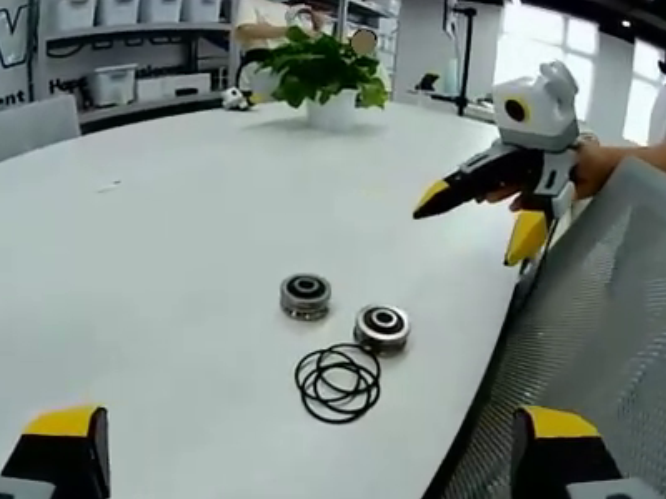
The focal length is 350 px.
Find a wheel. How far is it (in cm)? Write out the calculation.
Pixel: (305, 295)
Edges: (280, 296), (330, 296)
Size in the image = 330 − 280 = 50 px
Physical size ≈ 4.0 cm
Distance from the camera = focal length × physical size ÷ size in the image = 350 × 4.0 ÷ 50 = 28.0 cm
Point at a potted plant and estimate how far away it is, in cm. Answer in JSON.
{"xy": [328, 64], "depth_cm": 85.3}
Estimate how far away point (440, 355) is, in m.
0.256
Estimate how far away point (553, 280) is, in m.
0.294
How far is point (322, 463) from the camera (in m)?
0.175
